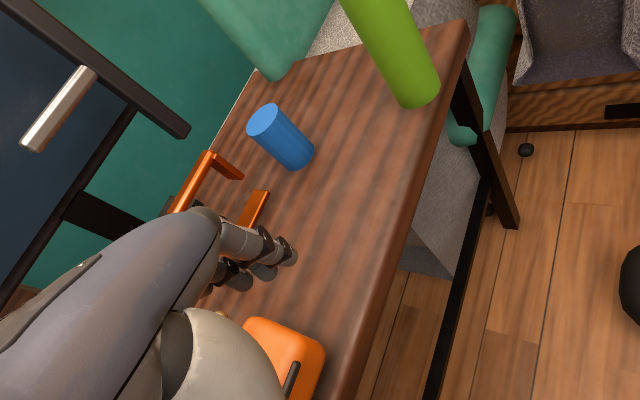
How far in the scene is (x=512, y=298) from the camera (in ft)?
3.438

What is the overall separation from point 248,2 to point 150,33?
1238mm

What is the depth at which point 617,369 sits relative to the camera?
85.0 cm

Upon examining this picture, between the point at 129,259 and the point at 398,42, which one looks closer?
the point at 129,259

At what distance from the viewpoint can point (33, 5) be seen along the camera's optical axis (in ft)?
1.433

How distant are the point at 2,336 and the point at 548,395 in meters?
1.148

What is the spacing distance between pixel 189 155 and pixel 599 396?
191.7 centimetres

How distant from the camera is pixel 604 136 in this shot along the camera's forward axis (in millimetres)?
1130

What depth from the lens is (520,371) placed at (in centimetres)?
95.1

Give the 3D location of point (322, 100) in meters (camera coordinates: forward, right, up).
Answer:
(0.739, 0.005, 0.209)

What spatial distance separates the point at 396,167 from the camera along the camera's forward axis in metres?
0.537

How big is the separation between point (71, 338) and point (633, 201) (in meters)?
1.323

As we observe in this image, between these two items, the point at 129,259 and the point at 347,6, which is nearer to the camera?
the point at 129,259

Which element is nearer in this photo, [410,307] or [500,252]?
[500,252]

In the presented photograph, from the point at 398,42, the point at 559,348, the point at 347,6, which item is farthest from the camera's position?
the point at 559,348

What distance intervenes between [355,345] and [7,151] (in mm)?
603

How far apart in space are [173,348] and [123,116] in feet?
2.394

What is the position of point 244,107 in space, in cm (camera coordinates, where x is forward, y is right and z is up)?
(92.6, -19.9, 24.4)

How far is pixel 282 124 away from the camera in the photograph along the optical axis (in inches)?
23.64

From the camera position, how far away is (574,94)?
3.431 ft

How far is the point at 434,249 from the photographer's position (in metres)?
0.980

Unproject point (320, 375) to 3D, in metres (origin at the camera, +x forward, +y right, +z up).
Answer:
(0.438, 0.001, -0.219)

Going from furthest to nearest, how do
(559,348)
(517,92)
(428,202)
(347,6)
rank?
(517,92) → (559,348) → (428,202) → (347,6)
